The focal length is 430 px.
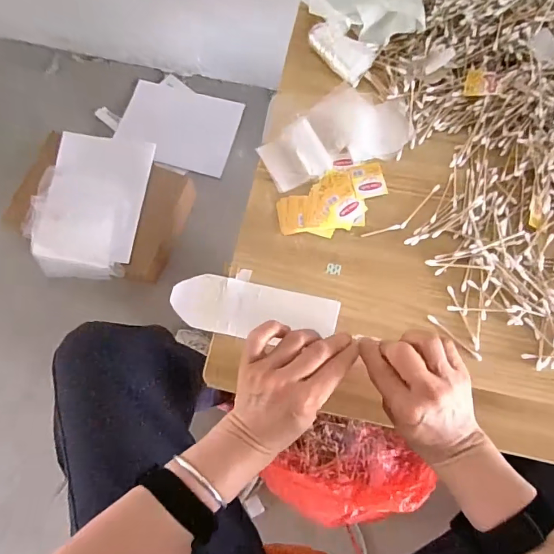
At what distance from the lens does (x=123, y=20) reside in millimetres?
1462

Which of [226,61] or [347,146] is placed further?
[226,61]

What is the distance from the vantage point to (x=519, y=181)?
52.2cm

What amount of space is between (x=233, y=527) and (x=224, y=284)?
0.963 feet

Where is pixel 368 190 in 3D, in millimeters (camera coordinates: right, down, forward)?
(117, -108, 538)

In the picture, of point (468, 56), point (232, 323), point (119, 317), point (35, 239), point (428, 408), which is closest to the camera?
point (428, 408)

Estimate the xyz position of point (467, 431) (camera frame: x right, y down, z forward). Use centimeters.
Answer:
(17.2, 14.0, 36.6)

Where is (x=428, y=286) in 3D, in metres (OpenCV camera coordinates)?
(0.181, 0.012, 0.499)

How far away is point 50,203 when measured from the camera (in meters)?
1.273

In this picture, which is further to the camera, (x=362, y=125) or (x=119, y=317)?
(x=119, y=317)

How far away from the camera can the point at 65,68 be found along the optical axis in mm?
1639

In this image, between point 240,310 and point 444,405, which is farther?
point 240,310

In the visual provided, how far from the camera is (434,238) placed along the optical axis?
512mm

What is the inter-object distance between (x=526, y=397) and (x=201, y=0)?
1.346m

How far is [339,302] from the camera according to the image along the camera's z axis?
0.496 metres

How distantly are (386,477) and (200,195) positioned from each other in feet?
2.938

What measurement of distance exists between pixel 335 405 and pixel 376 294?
1.400ft

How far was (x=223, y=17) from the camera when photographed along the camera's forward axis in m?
1.305

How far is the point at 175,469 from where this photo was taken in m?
0.346

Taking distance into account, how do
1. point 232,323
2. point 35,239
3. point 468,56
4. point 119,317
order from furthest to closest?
point 35,239 > point 119,317 > point 468,56 > point 232,323

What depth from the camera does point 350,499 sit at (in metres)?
0.770

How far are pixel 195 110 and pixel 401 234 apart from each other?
997mm

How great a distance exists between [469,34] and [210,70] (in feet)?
3.317
